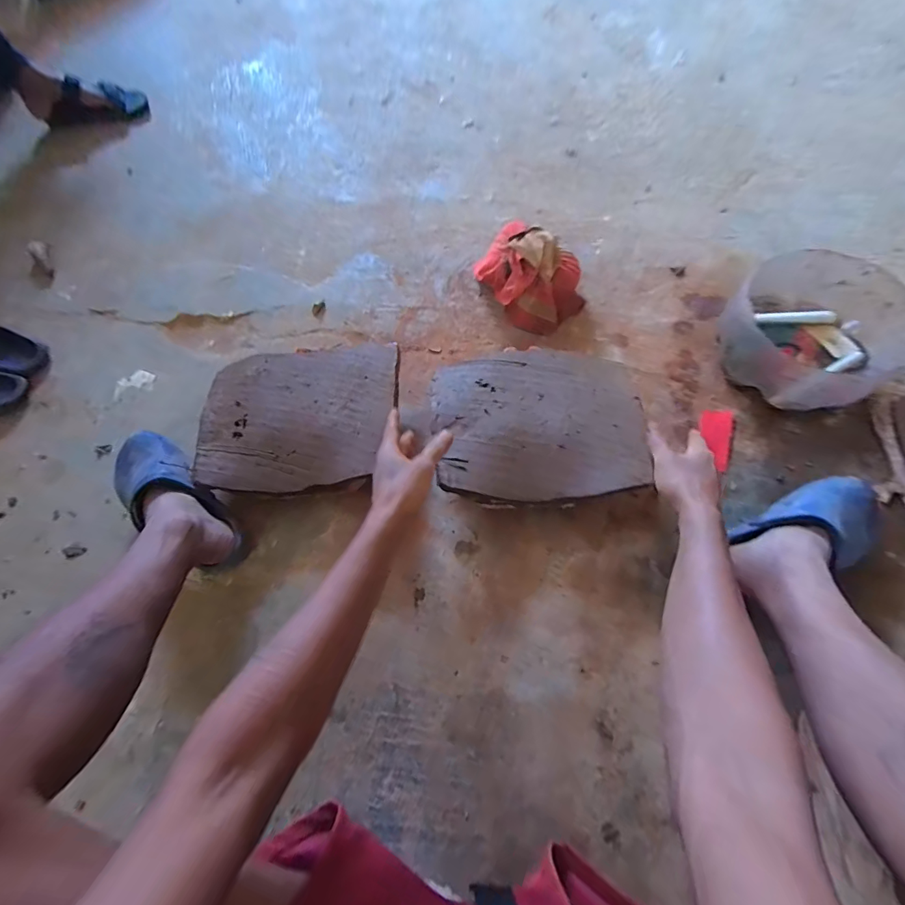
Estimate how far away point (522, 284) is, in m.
0.710
